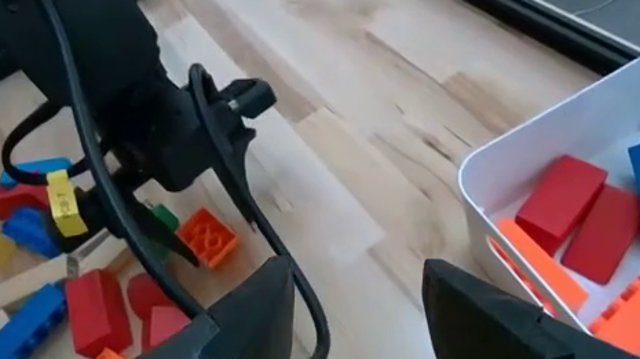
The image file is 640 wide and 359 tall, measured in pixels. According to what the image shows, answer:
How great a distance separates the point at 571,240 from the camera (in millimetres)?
291

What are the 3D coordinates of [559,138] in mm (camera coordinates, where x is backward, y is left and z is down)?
(-294, -156, -27)

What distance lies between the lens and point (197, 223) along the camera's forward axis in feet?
1.188

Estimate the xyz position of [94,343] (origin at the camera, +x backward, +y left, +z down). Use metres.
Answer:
(-0.313, 0.161, 0.117)

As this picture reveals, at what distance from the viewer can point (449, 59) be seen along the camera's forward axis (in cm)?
42.8

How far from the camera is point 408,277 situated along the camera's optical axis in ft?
1.035

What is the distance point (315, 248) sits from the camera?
34.7 cm

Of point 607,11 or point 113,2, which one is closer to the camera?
point 113,2

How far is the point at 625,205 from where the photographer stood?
0.282 meters

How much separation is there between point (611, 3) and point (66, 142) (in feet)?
6.070

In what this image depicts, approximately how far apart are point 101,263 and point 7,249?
120 mm

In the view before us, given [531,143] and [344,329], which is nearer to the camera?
[531,143]

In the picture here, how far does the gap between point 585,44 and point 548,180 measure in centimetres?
15.4

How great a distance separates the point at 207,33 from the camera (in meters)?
0.554

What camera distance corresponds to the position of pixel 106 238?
38.3 centimetres

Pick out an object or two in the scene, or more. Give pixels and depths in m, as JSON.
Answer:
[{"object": "red bricks", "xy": [99, 310], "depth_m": 0.325}]

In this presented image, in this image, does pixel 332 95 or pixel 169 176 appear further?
pixel 332 95

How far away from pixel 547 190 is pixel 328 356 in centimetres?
18.0
